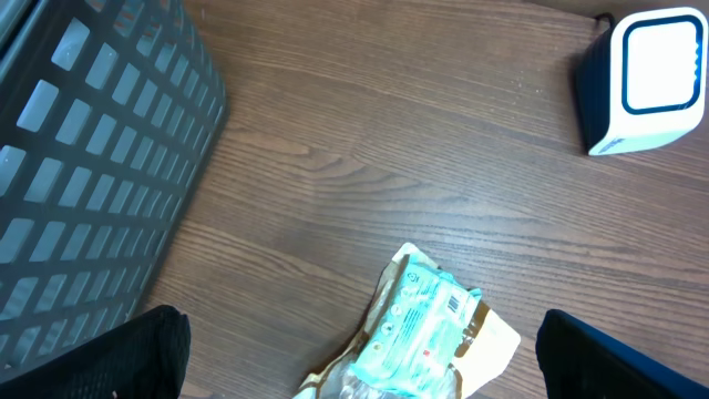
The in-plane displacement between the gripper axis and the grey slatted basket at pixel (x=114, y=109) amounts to 6.2 inches to the left and 0.9 inches up.
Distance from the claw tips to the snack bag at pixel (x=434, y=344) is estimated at 10.6 inches.
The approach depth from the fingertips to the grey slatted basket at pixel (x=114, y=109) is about 6.4 inches.
